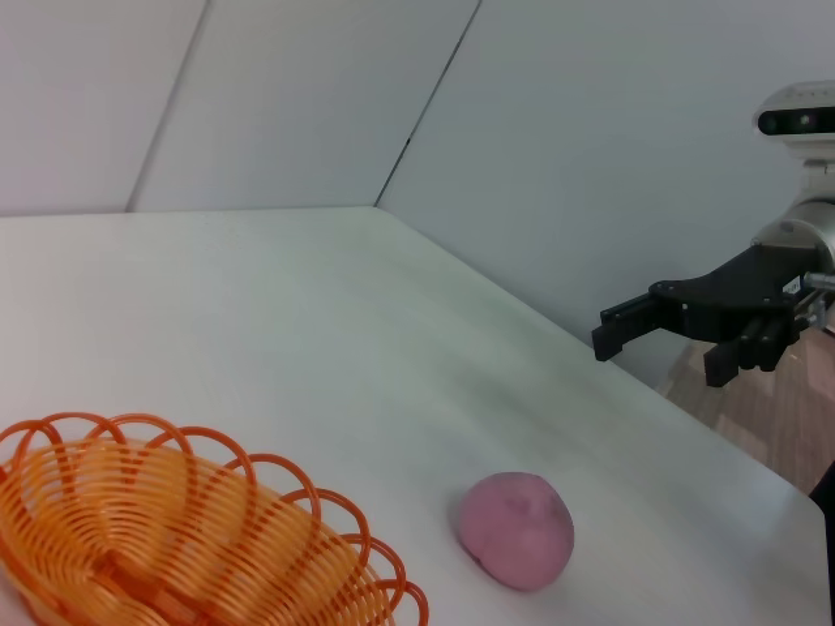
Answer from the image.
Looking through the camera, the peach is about forty-one centimetres away.
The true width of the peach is six centimetres.
